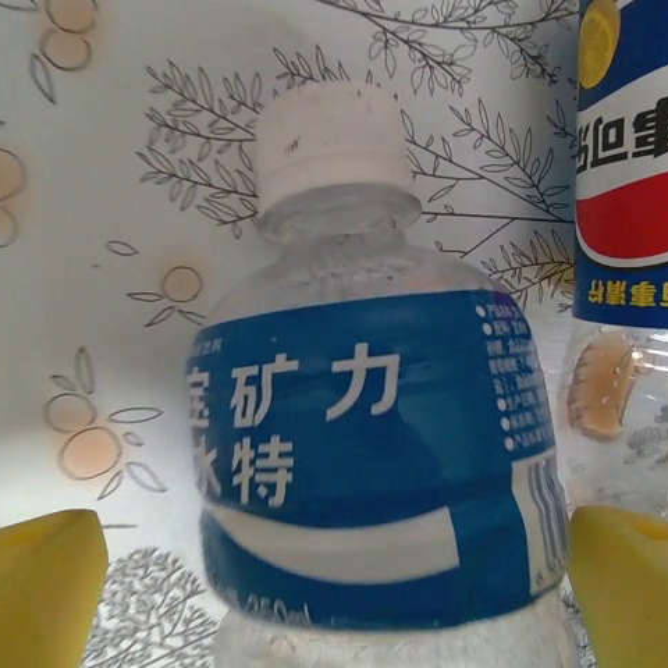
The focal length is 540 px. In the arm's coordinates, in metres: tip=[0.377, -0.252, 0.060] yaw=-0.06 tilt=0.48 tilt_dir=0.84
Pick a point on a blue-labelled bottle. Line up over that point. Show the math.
Blue-labelled bottle: at (386, 529)
Going straight down, the gripper lands at: (335, 533)
Gap right in the image ≈ 0.000 m
Gap up in the image ≈ 0.010 m
Image right, in the arm's axes = (cos(yaw), sin(yaw)) = (cos(-0.06), sin(-0.06)) = (0.998, -0.060)
Image up, in the arm's axes = (-sin(yaw), cos(yaw)) = (0.060, 0.998)
Move = gap right · image right + gap up · image up = 0.000 · (0.998, -0.060) + 0.010 · (0.060, 0.998) = (0.001, 0.010) m
Goal = tip + move = (0.377, -0.252) + (0.001, 0.010) = (0.378, -0.242) m
Length of the move = √(0.001² + 0.010²) = 0.010 m
Lined up before moving (within 0.02 m)? 0.010 < 0.02, so yes
